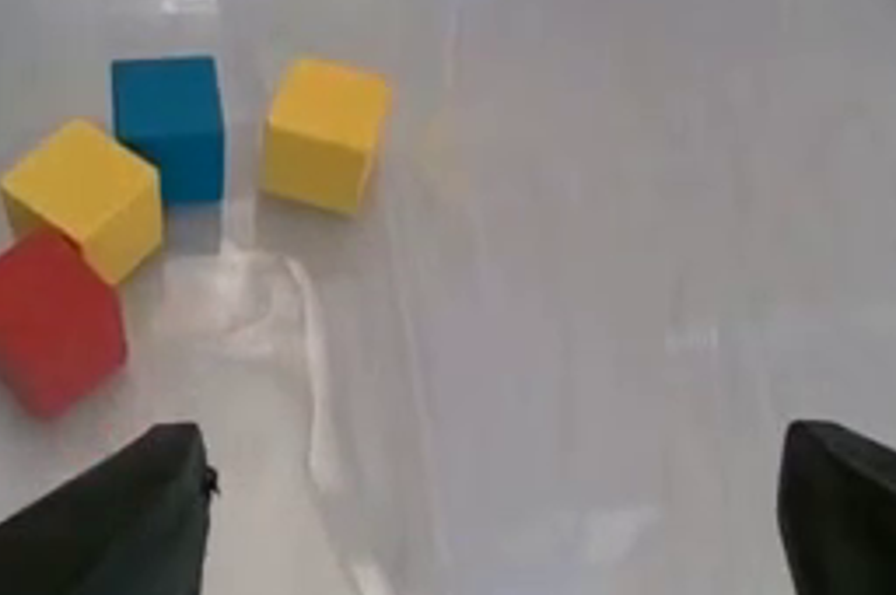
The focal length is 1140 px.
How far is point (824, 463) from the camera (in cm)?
9.6
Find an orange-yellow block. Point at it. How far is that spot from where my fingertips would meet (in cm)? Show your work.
Where the fingertips would meet: at (492, 496), depth ≈ 10.9 cm
Orange-yellow block: at (320, 131), depth ≈ 31.7 cm
Forward = object depth - fingertip depth = 31.7 - 10.9 = 20.8 cm
Right of the fingertips ≈ -2.8 cm
Down from the fingertips ≈ -6.6 cm
Total distance = √(forward² + right² + down²) = √(20.8² + (-2.8)² + (-6.6)²) = 22.0 cm
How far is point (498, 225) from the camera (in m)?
0.35
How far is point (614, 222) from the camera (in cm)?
35.6
